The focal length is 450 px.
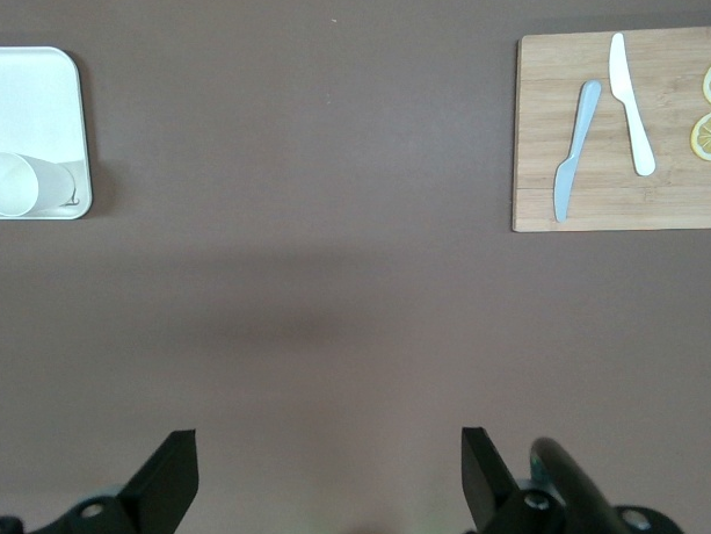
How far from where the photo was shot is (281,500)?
68.9cm

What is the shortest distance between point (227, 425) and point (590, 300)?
0.55 m

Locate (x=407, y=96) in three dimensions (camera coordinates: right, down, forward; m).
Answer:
(0.067, -0.217, 0.572)

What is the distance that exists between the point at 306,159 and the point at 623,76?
406mm

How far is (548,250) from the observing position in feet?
1.96

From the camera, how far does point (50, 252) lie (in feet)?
2.09

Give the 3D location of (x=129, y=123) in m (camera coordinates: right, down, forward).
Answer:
(-0.301, -0.191, 0.597)

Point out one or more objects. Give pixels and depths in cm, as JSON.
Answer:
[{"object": "cup", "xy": [15, 183], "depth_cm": 56.9}]

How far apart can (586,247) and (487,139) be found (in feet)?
0.64

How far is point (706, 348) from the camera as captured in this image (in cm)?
60.9

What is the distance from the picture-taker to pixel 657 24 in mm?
542

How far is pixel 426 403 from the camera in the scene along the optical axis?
2.122 feet

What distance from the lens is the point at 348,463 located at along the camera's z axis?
2.202ft

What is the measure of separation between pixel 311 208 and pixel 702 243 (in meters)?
0.52

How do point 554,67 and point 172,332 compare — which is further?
point 172,332

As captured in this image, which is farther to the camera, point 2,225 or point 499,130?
point 2,225

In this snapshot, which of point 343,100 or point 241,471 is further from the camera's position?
point 241,471

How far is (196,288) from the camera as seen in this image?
24.94 inches
